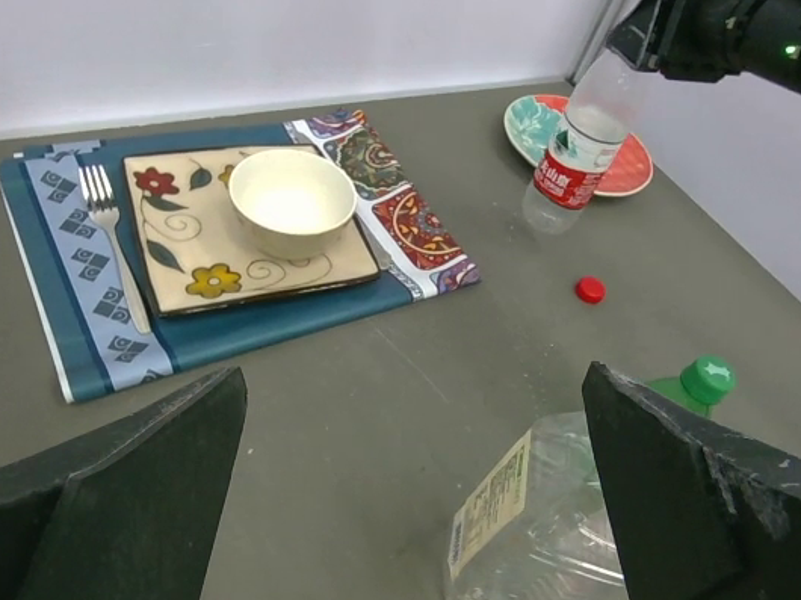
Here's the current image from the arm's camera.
Q: fingertips to the green bottle near 708,381, forward component along the approach axis only? No need to be exact. Write numbers in words.
A: One hundred thirty-eight millimetres
